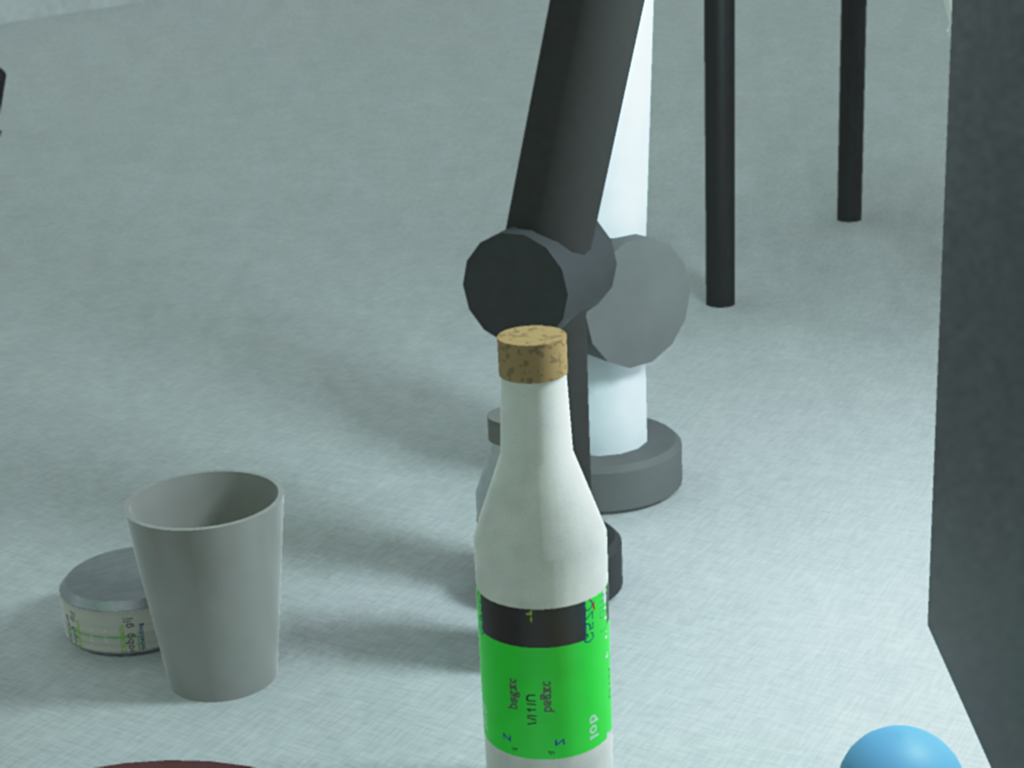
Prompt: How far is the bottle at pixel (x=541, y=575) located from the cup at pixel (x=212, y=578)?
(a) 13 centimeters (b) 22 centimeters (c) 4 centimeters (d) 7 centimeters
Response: b

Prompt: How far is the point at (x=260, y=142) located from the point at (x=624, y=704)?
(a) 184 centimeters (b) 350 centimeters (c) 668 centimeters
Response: a

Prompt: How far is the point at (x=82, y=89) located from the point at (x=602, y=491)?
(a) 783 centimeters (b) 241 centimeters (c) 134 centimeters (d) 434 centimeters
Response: b

